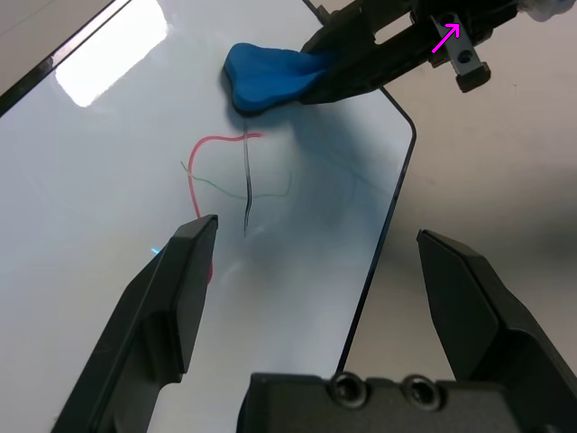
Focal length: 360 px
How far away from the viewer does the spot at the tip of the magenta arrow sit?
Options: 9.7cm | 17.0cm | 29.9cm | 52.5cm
17.0cm
